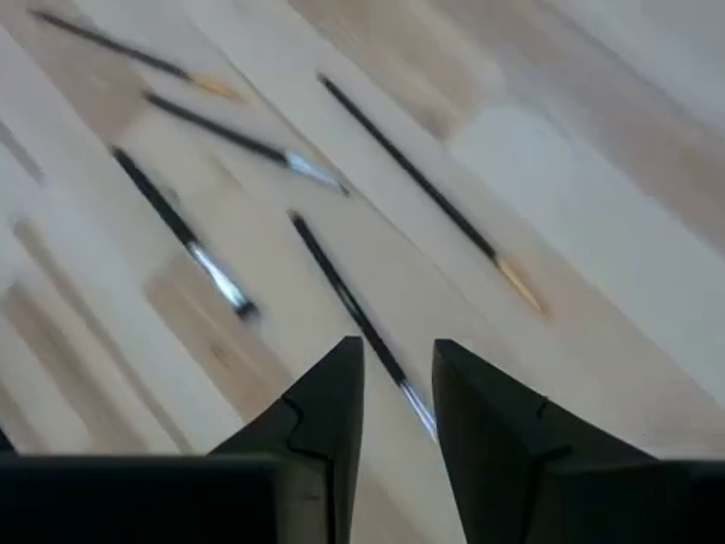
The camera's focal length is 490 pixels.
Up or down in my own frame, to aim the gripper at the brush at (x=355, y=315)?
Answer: down
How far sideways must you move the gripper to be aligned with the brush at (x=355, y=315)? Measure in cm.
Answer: 1.0 centimetres to the left
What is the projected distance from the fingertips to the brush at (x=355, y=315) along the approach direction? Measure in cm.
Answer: about 13.1 centimetres
